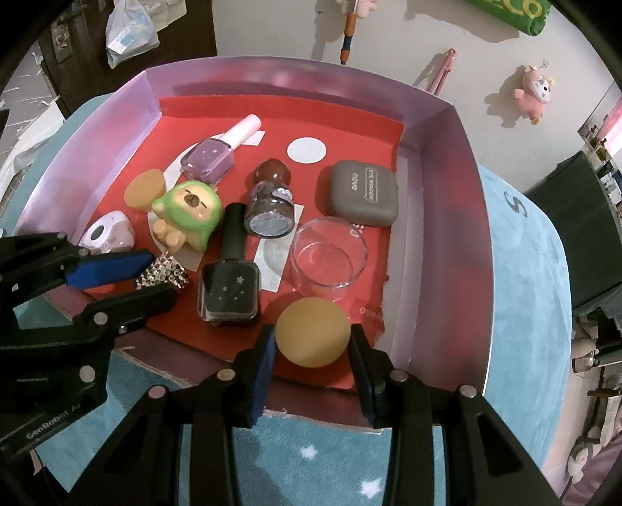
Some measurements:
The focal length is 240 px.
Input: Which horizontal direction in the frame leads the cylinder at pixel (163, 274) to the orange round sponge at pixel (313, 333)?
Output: Right.
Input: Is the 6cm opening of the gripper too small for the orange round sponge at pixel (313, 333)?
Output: Nope.
